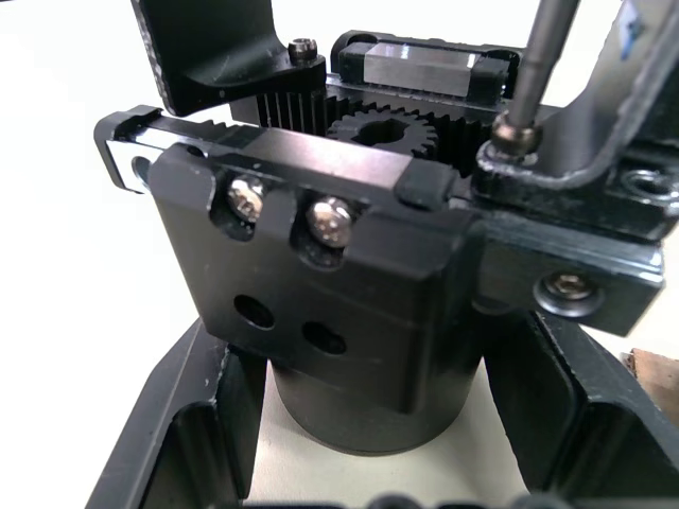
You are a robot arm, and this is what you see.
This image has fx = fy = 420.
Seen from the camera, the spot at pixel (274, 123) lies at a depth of 7.7 cm.
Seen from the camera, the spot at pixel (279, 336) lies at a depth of 5.3 cm.
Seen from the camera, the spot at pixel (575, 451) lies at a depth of 6.0 cm.
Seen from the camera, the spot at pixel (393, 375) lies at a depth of 5.0 cm.
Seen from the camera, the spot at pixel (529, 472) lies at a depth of 6.8 cm.
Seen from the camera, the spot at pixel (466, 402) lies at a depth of 9.6 cm.
